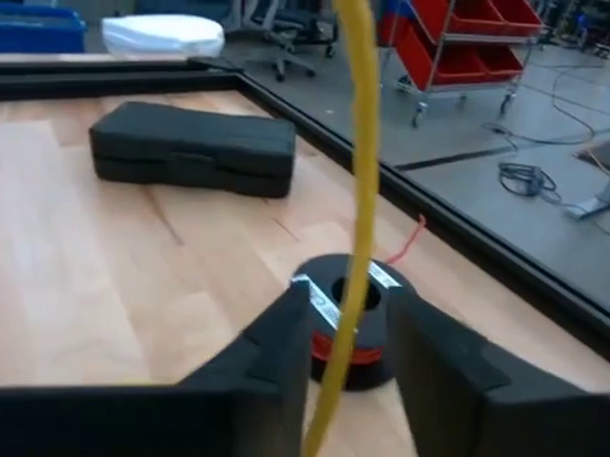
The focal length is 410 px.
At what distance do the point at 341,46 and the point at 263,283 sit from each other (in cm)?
440.4

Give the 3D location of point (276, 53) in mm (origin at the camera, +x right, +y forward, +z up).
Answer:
(-238, 3450, 1462)

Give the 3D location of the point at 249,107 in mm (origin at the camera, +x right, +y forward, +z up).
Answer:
(-68, 506, 149)

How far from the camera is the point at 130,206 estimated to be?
0.989 ft

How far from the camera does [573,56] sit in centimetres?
524.3

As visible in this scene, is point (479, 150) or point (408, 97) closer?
point (479, 150)

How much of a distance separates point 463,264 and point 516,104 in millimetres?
3999

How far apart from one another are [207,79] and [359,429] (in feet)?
1.545

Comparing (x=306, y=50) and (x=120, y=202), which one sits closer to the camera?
(x=120, y=202)

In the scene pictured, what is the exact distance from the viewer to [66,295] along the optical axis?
0.738 feet

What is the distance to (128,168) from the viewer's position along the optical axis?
31.9 centimetres

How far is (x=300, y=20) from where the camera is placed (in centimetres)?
330.3

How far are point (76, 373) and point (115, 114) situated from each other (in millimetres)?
226

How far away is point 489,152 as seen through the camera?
2.636 metres

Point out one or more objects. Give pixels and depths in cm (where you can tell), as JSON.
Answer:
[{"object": "yellow cord", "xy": [366, 191]}, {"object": "black reel", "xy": [369, 333], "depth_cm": 19.0}]

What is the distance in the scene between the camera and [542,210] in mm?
2084

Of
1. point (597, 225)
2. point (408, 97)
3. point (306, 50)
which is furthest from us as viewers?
point (306, 50)

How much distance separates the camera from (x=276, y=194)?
336 millimetres
